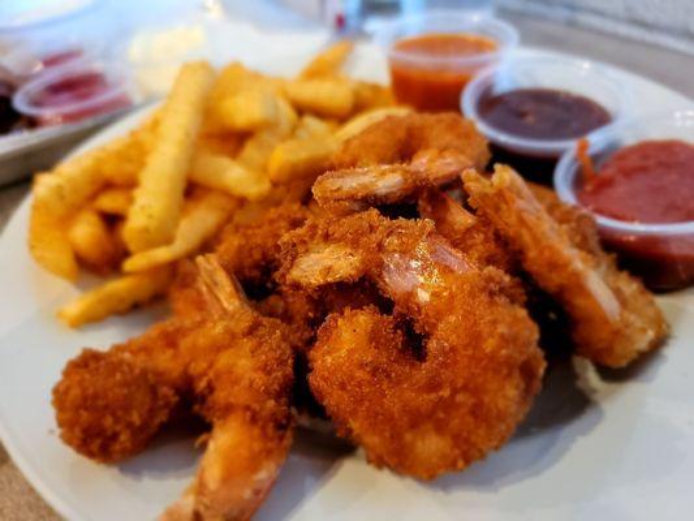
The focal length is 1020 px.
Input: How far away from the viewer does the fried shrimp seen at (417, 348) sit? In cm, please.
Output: approx. 30.1 centimeters
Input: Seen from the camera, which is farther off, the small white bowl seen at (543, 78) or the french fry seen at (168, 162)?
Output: the small white bowl
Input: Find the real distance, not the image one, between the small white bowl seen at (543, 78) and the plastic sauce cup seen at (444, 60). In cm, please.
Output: approx. 4.3 centimeters
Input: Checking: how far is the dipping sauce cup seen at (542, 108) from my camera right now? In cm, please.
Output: approx. 41.0 centimeters
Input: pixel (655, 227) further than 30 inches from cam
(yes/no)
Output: no
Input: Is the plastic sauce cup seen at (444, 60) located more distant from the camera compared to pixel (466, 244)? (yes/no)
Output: yes
